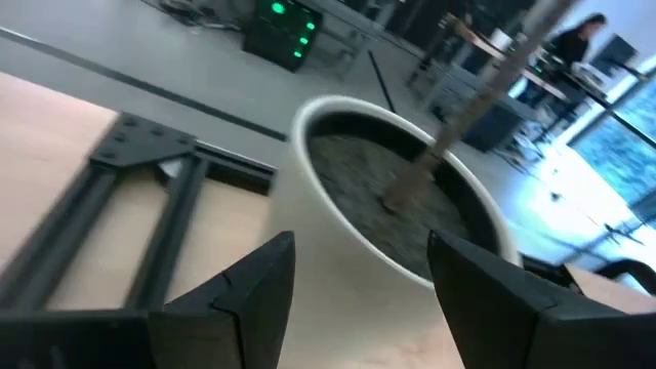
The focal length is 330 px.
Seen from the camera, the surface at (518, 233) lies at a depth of 2.48 m.
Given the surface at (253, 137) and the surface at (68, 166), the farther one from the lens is the surface at (253, 137).
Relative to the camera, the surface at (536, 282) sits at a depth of 0.07 m.
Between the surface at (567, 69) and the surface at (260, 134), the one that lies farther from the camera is the surface at (567, 69).
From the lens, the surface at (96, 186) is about 0.22 m away.
